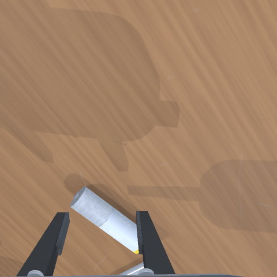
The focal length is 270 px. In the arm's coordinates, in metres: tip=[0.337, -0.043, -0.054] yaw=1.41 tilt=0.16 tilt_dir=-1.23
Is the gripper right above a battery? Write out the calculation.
Battery: pixel (106, 218)
Where the gripper would land: (111, 186)
Offset right in the image ≈ -0.001 m
Offset up in the image ≈ -0.012 m
Image right, in the arm's axes = (cos(yaw), sin(yaw)) = (cos(1.41), sin(1.41)) = (0.160, 0.987)
Image up, in the arm's axes = (-sin(yaw), cos(yaw)) = (-0.987, 0.160)
Move = offset right × image right + offset up × image up = -0.001 × (0.160, 0.987) + (-0.012) × (-0.987, 0.160) = (0.012, -0.003) m
Target = tip + move = (0.337, -0.043) + (0.012, -0.003) = (0.349, -0.046) m
Distance to move = √(0.012² + (-0.003)²) = 0.012 m
Lined up (within 0.02 m)? 0.012 < 0.02, so yes
